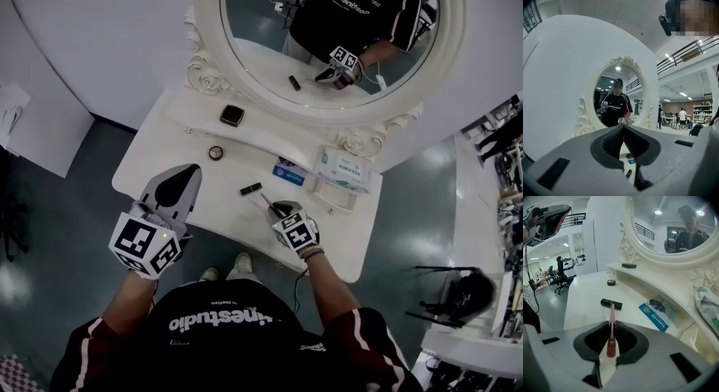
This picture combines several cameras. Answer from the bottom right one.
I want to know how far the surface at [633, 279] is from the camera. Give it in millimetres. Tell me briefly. The surface at [633, 279] sits 375 millimetres from the camera.
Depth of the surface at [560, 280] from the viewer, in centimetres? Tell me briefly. The surface at [560, 280] has a depth from the camera of 122.4 centimetres.
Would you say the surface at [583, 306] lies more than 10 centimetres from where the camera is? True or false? true
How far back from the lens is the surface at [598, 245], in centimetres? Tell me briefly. Looking through the camera, the surface at [598, 245] is about 103.2 centimetres away.
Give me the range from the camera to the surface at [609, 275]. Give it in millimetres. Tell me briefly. Relative to the camera, the surface at [609, 275] sits at a depth of 407 millimetres.
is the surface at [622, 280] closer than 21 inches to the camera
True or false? true
